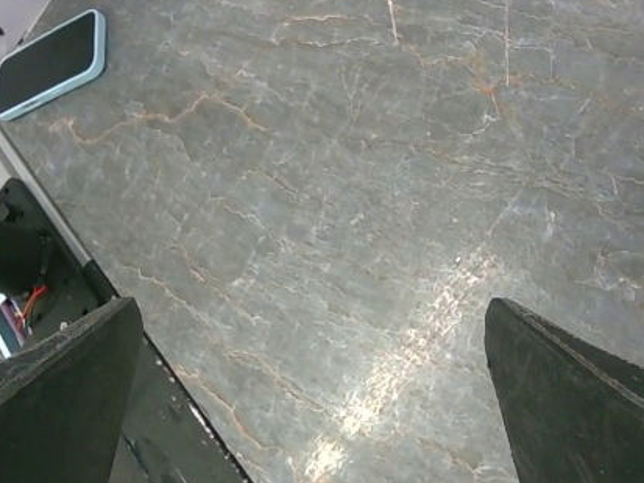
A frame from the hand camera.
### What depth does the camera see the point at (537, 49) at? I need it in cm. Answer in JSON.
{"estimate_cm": 37.9}

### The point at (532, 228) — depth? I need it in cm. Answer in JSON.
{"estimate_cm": 35.8}

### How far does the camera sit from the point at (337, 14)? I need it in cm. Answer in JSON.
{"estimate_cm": 46.0}

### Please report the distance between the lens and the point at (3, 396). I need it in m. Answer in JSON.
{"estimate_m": 0.088}

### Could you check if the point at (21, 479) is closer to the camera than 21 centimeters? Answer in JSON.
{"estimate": true}

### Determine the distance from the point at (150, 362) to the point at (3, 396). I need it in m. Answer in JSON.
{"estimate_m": 0.400}

